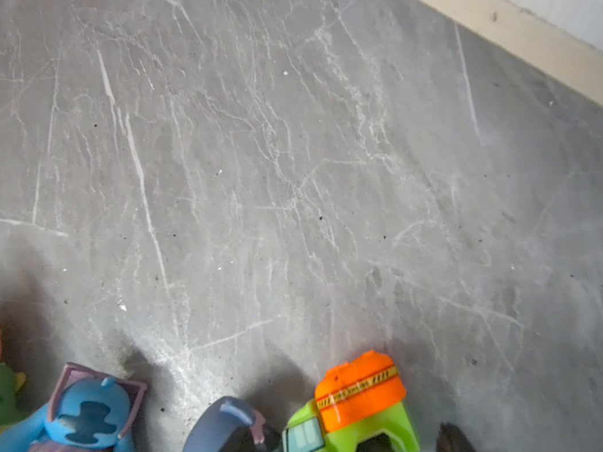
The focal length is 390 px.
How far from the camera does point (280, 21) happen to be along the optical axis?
0.188 meters

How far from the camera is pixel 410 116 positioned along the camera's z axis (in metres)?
0.161

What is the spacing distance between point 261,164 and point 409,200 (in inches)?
2.65

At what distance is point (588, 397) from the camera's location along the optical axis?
4.92 inches

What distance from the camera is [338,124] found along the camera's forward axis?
6.68 inches

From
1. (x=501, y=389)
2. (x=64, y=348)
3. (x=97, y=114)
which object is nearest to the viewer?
(x=501, y=389)

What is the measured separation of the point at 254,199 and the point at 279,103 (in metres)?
0.043

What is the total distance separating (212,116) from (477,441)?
16.8 centimetres

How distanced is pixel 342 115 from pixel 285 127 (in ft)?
0.086

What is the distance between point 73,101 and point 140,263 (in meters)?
0.091

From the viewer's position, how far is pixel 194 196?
0.183 meters

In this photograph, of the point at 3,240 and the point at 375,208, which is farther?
the point at 3,240

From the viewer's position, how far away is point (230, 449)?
8.6 cm

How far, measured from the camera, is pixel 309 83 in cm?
17.7

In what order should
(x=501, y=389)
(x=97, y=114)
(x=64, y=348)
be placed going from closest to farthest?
(x=501, y=389) → (x=64, y=348) → (x=97, y=114)

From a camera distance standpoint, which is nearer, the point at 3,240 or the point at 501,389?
the point at 501,389

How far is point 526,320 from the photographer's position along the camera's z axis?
0.443 ft

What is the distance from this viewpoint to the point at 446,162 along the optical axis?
0.154 m

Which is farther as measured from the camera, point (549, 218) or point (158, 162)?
point (158, 162)

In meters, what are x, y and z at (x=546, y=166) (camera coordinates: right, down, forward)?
(0.097, -0.022, 0.142)

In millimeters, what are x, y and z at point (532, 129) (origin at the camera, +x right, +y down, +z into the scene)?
(94, -36, 146)

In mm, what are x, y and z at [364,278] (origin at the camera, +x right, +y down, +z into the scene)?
(27, 20, 155)

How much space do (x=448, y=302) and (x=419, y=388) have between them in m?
0.032
